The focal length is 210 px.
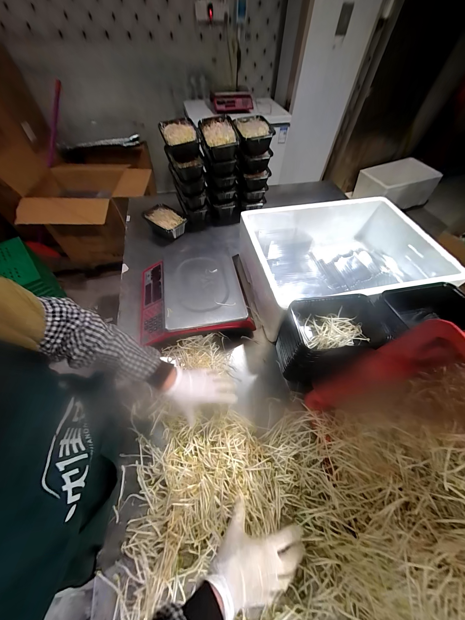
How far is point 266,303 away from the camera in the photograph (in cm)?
60.9

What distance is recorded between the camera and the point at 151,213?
0.91 m

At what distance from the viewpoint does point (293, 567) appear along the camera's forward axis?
35.2 cm

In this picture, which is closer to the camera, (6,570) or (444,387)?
(6,570)

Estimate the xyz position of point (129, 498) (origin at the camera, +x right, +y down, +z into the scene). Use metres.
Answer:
(-0.215, 0.392, 0.447)

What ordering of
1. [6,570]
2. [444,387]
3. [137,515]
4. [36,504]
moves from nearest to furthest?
[6,570] < [36,504] < [444,387] < [137,515]

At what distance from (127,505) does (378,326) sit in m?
0.64

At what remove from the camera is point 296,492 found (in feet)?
1.50

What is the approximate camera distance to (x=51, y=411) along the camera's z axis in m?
0.24

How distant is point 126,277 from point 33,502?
0.69 meters

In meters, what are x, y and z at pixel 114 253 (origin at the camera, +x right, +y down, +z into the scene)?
(-0.936, -0.451, 1.700)

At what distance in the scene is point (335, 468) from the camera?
18.00 inches

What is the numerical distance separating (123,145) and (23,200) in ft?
3.17

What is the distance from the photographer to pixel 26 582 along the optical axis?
187 mm

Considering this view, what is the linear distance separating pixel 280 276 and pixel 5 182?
236.2 cm

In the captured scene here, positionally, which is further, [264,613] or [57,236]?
[57,236]

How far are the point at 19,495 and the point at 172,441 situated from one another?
33.7cm

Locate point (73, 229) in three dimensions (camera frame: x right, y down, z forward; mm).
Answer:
(-1149, -584, 1556)

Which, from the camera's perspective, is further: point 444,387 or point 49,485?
point 444,387

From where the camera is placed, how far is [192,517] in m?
0.43

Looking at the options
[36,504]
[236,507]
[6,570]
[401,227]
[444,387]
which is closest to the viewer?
[6,570]

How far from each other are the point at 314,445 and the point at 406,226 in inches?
29.17

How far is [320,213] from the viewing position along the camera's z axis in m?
0.79
